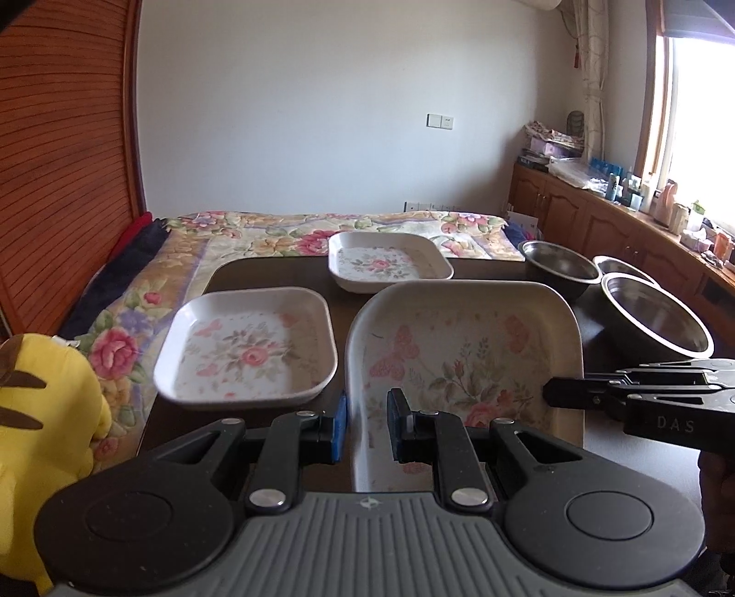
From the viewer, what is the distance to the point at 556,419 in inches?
6.83

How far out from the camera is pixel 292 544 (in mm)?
50

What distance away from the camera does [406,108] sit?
177.8cm

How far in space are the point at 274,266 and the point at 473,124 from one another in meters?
2.036

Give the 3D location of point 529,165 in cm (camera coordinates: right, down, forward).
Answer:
(104.5, -103.3, 193.4)

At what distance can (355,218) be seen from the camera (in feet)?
4.492

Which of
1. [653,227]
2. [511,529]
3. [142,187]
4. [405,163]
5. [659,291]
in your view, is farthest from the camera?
[405,163]

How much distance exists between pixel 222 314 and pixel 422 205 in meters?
2.047

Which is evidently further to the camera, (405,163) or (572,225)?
(405,163)

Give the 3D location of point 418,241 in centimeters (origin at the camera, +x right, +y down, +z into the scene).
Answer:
(6.8, -11.6, 48.7)

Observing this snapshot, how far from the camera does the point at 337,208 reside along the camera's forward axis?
208.4cm

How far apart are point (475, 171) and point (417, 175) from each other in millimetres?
409

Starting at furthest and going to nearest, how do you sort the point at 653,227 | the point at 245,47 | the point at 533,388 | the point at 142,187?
the point at 245,47 → the point at 653,227 → the point at 142,187 → the point at 533,388

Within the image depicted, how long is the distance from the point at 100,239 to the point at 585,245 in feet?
6.830

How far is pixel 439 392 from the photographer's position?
178 mm

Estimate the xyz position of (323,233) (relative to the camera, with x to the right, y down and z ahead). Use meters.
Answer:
(-0.171, -0.316, 1.212)

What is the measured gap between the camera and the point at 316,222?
1308 mm

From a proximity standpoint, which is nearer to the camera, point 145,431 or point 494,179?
point 145,431

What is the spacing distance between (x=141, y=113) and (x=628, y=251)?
2.756 metres

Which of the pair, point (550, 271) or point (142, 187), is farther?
point (142, 187)

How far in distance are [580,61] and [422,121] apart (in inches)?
50.61

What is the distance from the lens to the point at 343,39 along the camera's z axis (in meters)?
1.472

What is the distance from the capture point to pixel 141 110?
1439 mm
